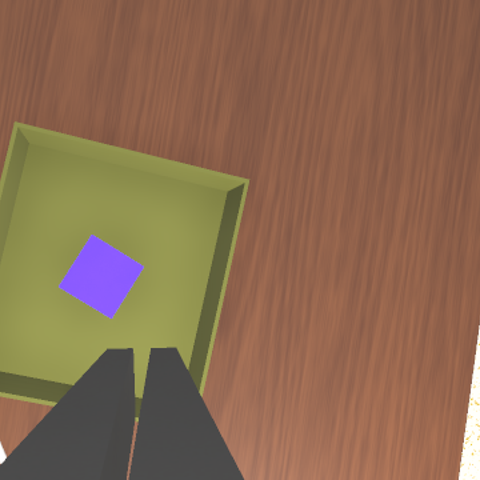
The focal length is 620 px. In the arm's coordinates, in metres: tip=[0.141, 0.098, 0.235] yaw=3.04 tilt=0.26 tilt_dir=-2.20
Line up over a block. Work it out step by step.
Block: pixel (102, 276)
Where the gripper would land: (116, 294)
Offset right in the image ~ -0.009 m
Offset up in the image ~ 0.012 m
Image right, in the arm's axes = (cos(yaw), sin(yaw)) = (cos(3.04), sin(3.04)) = (-0.995, 0.101)
Image up, in the arm's axes = (-sin(yaw), cos(yaw)) = (-0.101, -0.995)
Move = offset right * image right + offset up * image up = -0.009 * (-0.995, 0.101) + 0.012 * (-0.101, -0.995) = (0.008, -0.013) m
Target = tip + move = (0.141, 0.098) + (0.008, -0.013) = (0.149, 0.085) m
Length of the move = sqrt(0.008**2 + (-0.013)**2) = 0.015 m
Lined up already (within 0.02 m)? 0.015 < 0.02, so yes
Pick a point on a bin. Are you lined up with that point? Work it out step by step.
Bin: pixel (48, 232)
Where the gripper would land: (116, 294)
Offset right in the image ~ -0.049 m
Offset up in the image ~ 0.044 m
Image right, in the arm's axes = (cos(yaw), sin(yaw)) = (cos(3.04), sin(3.04)) = (-0.995, 0.101)
Image up, in the arm's axes = (-sin(yaw), cos(yaw)) = (-0.101, -0.995)
Move = offset right * image right + offset up * image up = -0.049 * (-0.995, 0.101) + 0.044 * (-0.101, -0.995) = (0.044, -0.049) m
Target = tip + move = (0.141, 0.098) + (0.044, -0.049) = (0.185, 0.049) m
Length of the move = sqrt(0.044**2 + (-0.049)**2) = 0.066 m
Lined up (within 0.02 m)? 0.066 >= 0.02, so no
